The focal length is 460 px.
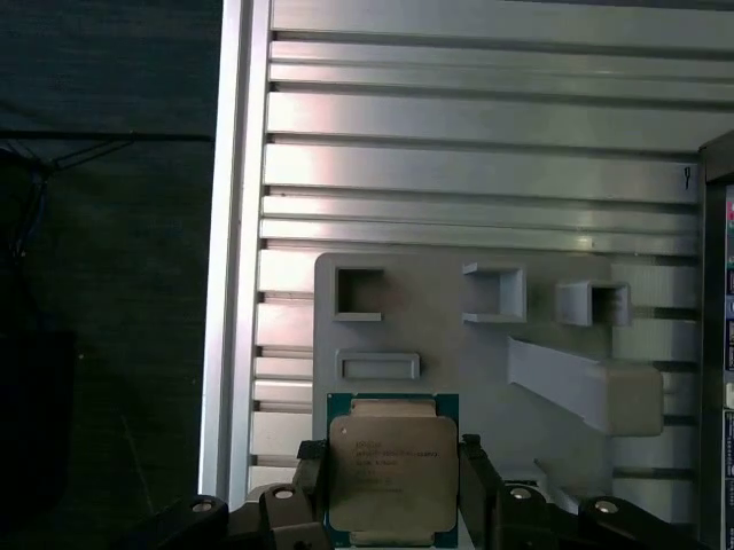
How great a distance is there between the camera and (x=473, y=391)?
32.9 cm

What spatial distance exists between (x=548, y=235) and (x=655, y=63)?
0.16m

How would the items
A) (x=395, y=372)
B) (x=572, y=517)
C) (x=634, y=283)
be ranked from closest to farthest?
1. (x=572, y=517)
2. (x=395, y=372)
3. (x=634, y=283)

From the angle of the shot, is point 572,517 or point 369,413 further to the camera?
point 369,413

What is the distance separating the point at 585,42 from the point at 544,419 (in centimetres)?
28.7

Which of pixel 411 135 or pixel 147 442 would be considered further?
pixel 147 442

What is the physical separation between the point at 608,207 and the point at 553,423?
0.17 meters

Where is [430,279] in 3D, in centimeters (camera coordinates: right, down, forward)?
(4.8, -0.1, 33.2)

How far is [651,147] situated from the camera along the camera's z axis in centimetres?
34.3

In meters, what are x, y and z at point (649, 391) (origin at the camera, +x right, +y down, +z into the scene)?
(0.120, 0.047, 0.190)

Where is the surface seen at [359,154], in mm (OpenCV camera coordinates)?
(-4, -94, 342)

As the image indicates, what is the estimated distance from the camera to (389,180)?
34.2 centimetres

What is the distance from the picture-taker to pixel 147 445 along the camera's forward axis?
117.2 cm

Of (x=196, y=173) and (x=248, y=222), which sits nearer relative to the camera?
(x=248, y=222)

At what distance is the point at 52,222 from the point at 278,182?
1.16 meters

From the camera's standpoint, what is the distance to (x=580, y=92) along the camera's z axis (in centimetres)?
34.4

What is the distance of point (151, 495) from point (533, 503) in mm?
1320

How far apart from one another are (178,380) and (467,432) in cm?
103.1

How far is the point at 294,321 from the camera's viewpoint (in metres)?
0.34

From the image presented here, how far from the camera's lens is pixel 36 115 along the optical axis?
4.013 ft

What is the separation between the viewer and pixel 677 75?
1.132 ft

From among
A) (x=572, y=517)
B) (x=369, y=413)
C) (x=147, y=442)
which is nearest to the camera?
(x=572, y=517)

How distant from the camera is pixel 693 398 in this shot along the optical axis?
1.091 ft
